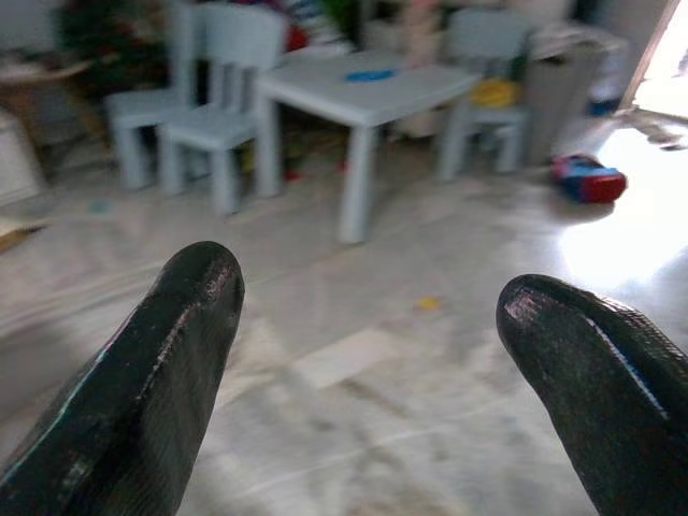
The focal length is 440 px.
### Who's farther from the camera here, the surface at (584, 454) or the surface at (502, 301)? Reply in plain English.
The surface at (502, 301) is the farther one.

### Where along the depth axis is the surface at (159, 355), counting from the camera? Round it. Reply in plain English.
About 6 cm.

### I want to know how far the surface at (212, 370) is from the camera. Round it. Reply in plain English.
Estimated at 9 cm.

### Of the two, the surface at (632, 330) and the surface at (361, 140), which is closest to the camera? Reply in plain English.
It looks like the surface at (632, 330) is nearer.

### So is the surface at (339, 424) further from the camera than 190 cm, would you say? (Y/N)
N

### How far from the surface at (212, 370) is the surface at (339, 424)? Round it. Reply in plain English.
~94 cm

